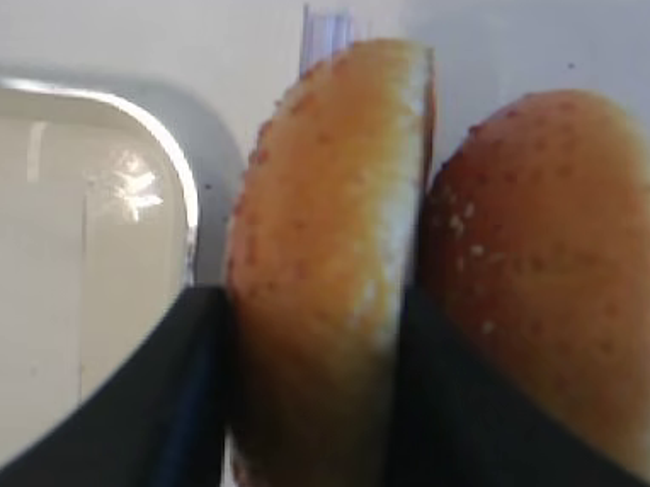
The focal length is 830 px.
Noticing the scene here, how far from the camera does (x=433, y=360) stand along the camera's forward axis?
9.6cm

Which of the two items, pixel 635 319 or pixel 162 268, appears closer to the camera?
pixel 635 319

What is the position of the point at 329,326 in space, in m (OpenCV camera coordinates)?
(0.001, 0.010, 0.107)

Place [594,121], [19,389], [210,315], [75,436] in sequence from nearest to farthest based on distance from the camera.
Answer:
[75,436] < [210,315] < [594,121] < [19,389]

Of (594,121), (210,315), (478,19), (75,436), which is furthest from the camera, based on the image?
(478,19)

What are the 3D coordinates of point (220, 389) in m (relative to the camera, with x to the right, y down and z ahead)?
(-0.014, 0.019, 0.110)

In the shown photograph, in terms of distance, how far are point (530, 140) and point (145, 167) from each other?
11.1cm

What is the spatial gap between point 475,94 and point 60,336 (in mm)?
124

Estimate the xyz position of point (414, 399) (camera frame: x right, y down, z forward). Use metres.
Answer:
(0.010, 0.017, 0.096)

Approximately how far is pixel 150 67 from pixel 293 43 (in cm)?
3.7

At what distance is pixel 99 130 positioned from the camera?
0.210 metres

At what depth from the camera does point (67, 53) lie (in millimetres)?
210

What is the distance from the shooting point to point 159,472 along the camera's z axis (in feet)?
0.245

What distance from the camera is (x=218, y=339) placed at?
0.108 m

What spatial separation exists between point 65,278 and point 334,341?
0.130m

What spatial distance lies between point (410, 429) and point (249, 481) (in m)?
0.033

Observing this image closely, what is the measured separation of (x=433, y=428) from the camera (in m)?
0.086

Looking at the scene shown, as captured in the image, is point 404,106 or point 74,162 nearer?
point 404,106

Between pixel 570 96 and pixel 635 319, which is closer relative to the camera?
pixel 635 319

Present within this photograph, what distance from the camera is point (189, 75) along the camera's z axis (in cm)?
20.9

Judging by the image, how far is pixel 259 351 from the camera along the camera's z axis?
112 mm

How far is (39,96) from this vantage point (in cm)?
19.8
